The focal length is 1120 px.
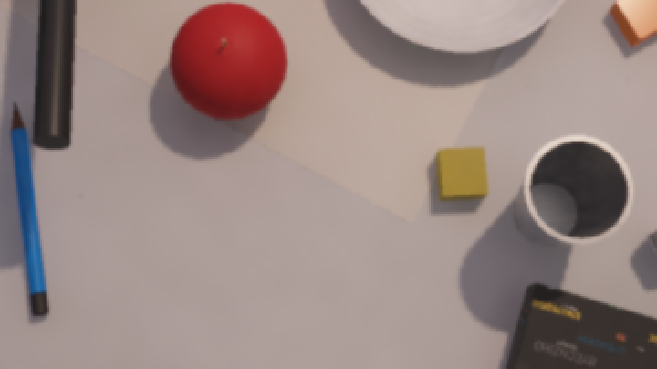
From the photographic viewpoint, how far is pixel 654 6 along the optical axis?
767mm

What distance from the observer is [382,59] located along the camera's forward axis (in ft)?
2.55

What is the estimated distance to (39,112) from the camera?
2.100 ft

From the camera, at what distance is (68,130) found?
0.64 metres
